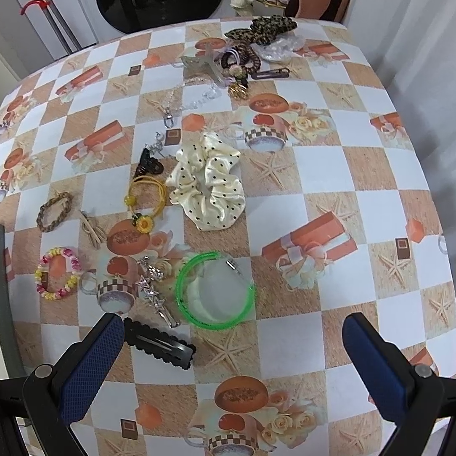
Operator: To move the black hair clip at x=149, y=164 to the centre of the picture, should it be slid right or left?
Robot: Right.
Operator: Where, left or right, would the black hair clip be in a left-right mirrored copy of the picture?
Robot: Right.
